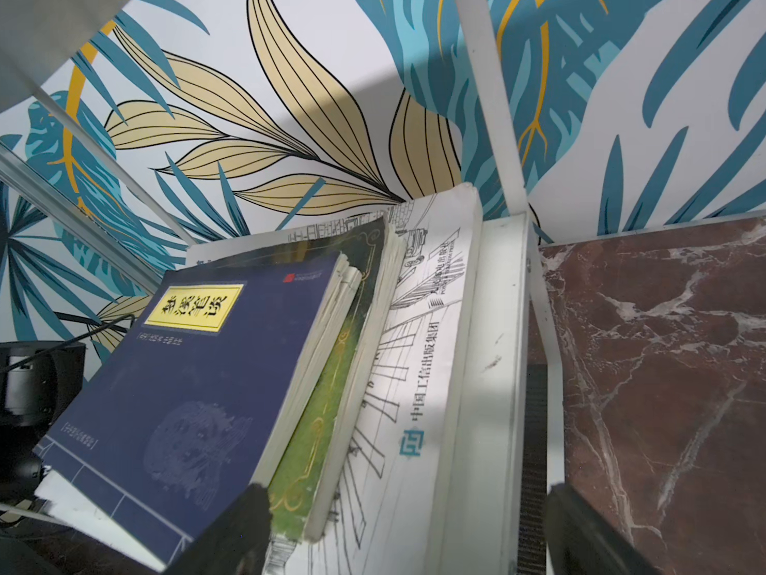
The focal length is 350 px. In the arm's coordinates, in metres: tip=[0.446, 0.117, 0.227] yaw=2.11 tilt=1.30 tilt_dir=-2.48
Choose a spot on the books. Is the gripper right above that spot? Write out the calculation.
Books: at (186, 399)
Where the gripper would land: (440, 531)
Offset right in the image ≈ -0.121 m
Offset up in the image ≈ 0.059 m
Image right, in the arm's axes = (cos(yaw), sin(yaw)) = (cos(2.11), sin(2.11)) = (-0.513, 0.858)
Image up, in the arm's axes = (-sin(yaw), cos(yaw)) = (-0.858, -0.513)
Move = offset right × image right + offset up × image up = -0.121 × (-0.513, 0.858) + 0.059 × (-0.858, -0.513) = (0.011, -0.134) m
Goal = tip + move = (0.446, 0.117) + (0.011, -0.134) = (0.457, -0.017) m
Distance to move = √(0.011² + (-0.134)²) = 0.134 m
Lined up (within 0.02 m)? 0.134 ≥ 0.02, so no
